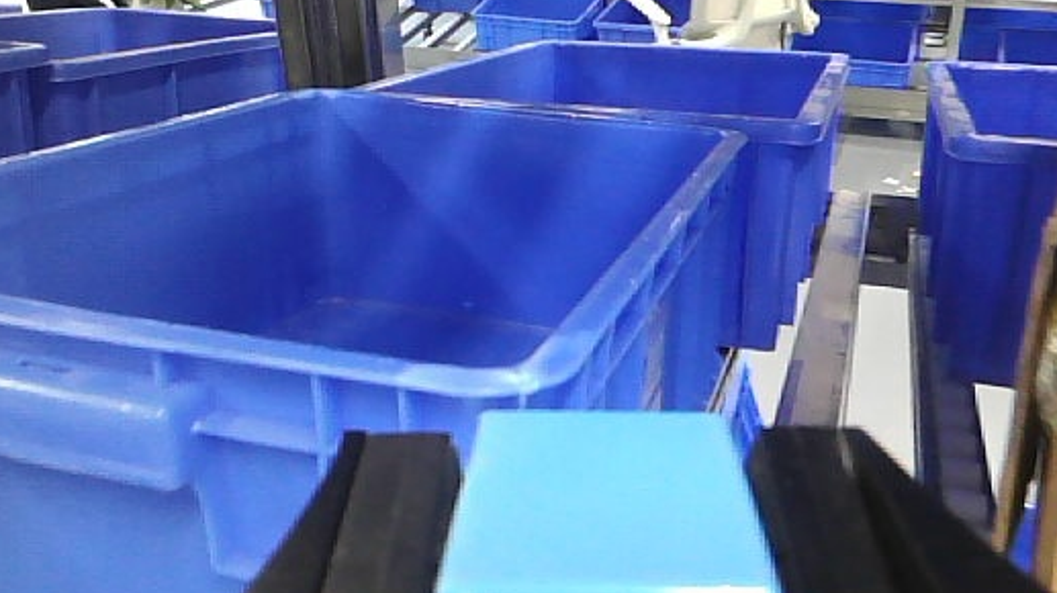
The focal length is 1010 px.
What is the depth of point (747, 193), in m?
0.667
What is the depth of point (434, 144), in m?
0.700
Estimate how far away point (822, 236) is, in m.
0.904
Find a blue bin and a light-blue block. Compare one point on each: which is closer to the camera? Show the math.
Blue bin: at (197, 297), depth ≈ 61.2 cm
Light-blue block: at (610, 589), depth ≈ 8.8 cm
Compare the depths: 8.8 < 61.2
Closer to the camera: light-blue block
